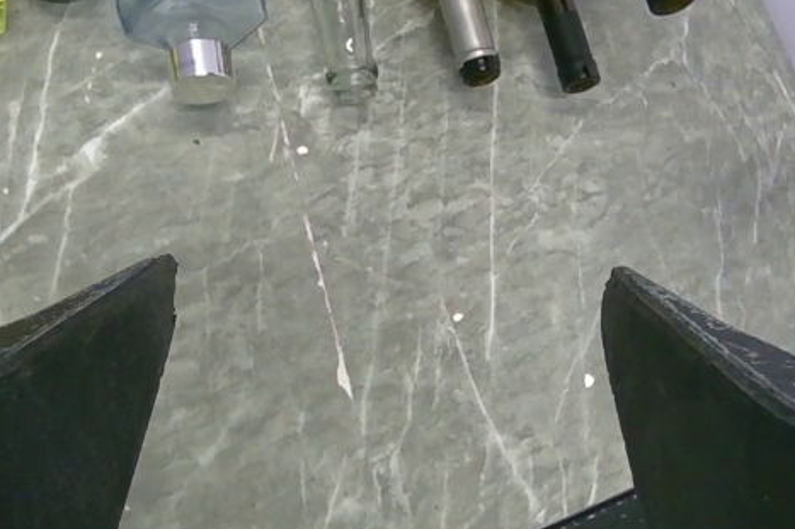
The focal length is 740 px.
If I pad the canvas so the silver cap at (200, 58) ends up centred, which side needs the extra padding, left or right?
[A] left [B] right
A
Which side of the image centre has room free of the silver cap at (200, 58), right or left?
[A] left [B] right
B
